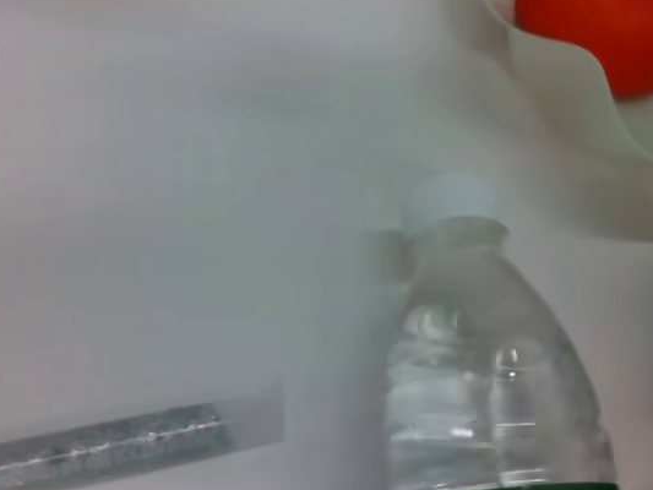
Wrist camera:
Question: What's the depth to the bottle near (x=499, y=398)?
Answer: 17.9 centimetres.

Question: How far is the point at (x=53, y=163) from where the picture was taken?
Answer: 24.3 centimetres.

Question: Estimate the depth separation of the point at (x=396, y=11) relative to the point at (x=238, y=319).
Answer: 8.7 centimetres.

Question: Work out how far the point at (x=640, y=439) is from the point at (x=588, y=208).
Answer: 9.2 centimetres.

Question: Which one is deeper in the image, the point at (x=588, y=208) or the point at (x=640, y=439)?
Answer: The point at (x=588, y=208).

